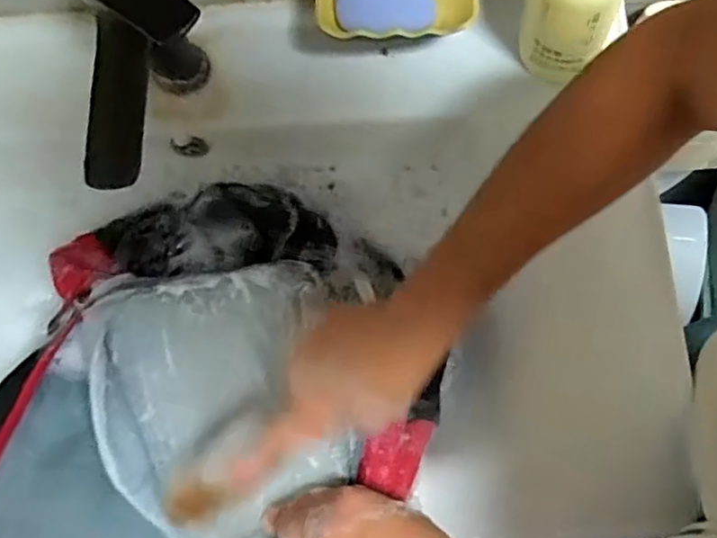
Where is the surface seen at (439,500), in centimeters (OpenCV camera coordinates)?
(6.2, 17.3, 47.7)

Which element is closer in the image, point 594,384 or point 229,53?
point 594,384

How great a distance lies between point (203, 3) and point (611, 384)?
1.562 feet

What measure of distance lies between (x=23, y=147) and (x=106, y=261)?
0.448 ft

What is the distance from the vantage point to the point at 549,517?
0.464 m

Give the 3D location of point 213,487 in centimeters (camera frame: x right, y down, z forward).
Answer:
(-9.1, 14.1, 43.3)

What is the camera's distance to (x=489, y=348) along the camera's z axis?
1.698 ft

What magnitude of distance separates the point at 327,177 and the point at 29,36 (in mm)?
278

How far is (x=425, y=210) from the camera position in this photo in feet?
1.957

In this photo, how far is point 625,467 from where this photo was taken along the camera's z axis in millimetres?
469

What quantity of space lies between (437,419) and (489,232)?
203mm

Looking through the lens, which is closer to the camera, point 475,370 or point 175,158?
point 475,370

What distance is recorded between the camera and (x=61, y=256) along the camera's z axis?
572 mm

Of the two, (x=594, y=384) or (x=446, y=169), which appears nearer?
(x=594, y=384)

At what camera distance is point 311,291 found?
0.508 metres

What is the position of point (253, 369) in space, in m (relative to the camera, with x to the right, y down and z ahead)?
(-0.076, 0.075, 0.497)

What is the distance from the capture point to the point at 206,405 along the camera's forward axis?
49.3 centimetres

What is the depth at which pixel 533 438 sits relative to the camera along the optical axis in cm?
49.3

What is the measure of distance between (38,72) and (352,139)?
27.6 cm

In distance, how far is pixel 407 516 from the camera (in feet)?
1.304

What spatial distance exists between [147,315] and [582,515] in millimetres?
367
